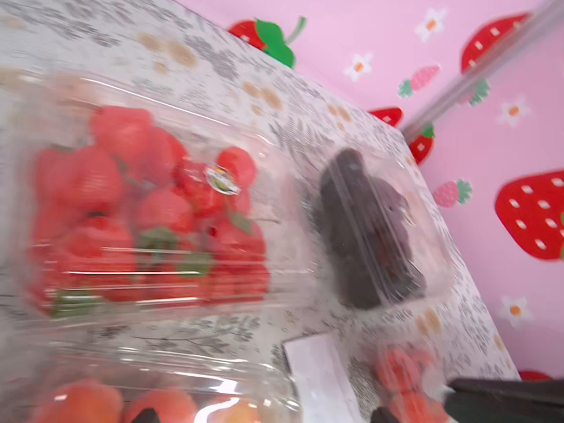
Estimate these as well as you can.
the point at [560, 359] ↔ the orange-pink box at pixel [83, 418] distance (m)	0.765
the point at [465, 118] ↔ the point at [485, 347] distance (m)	0.511
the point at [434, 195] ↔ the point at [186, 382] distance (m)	0.765
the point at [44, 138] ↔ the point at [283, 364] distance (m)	0.263
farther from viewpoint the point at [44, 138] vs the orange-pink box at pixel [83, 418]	point at [44, 138]
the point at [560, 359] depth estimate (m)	0.572
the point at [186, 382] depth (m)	0.212
